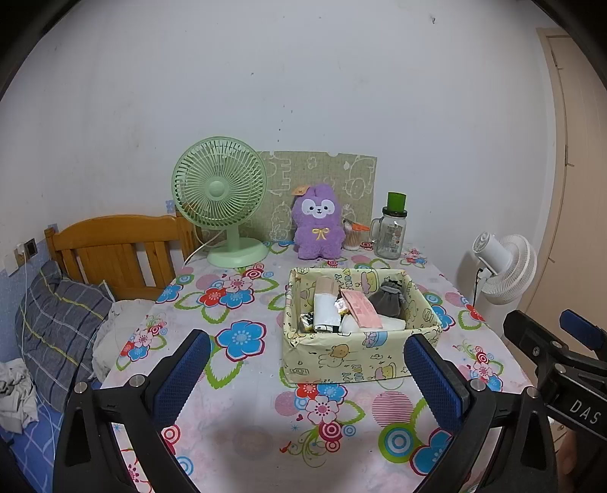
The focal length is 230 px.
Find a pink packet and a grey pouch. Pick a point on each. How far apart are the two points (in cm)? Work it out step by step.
Pink packet: at (361, 312), depth ≈ 31.5 cm
Grey pouch: at (386, 300), depth ≈ 34.4 cm
Difference in the image plane ≈ 4.8 cm
Depth difference = 34.4 − 31.5 = 2.9 cm
Straight-line distance = √(difference in the image plane² + depth difference²) = √(4.8² + 2.9²) = 5.6 cm
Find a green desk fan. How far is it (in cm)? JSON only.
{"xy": [224, 204], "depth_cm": 46.8}
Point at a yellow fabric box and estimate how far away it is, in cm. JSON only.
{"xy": [357, 361], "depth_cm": 25.5}
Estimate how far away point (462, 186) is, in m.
0.686
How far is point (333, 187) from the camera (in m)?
0.684
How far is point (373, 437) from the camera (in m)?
0.210
